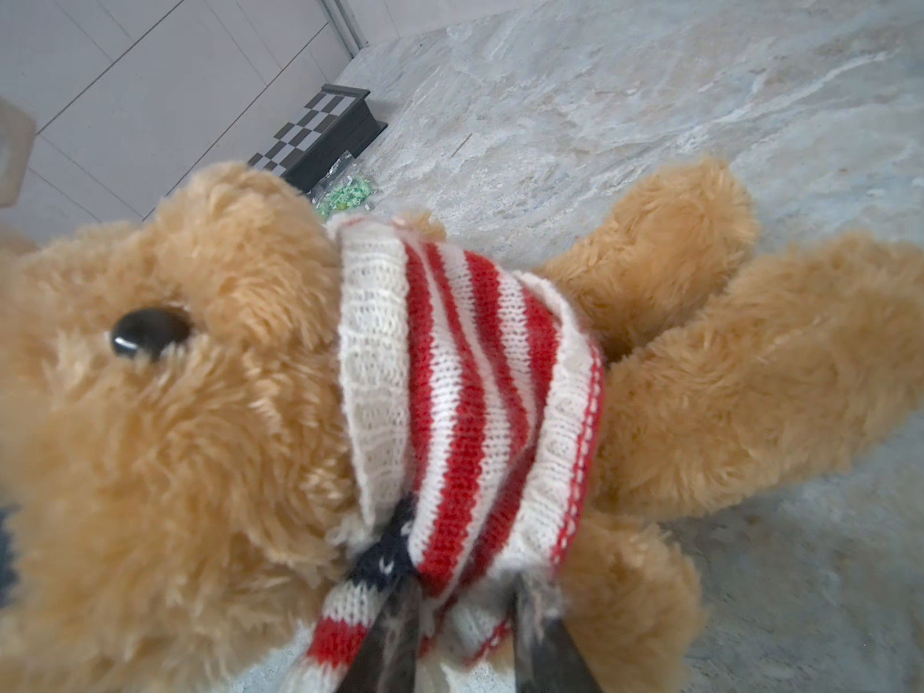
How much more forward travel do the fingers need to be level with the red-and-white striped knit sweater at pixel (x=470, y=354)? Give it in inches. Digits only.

0.7

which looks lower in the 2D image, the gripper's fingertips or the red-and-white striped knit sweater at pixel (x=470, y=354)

the gripper's fingertips

